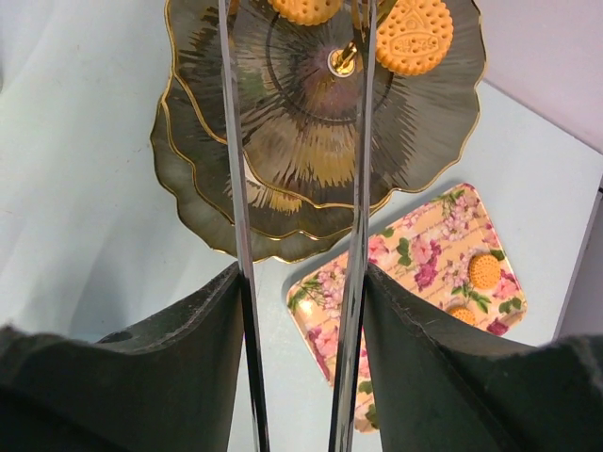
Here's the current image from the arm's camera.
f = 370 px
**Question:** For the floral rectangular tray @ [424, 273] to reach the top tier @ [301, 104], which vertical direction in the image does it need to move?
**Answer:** up

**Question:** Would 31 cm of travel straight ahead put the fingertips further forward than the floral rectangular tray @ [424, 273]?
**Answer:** yes

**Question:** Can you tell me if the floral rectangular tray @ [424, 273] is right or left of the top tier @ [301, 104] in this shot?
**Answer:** right

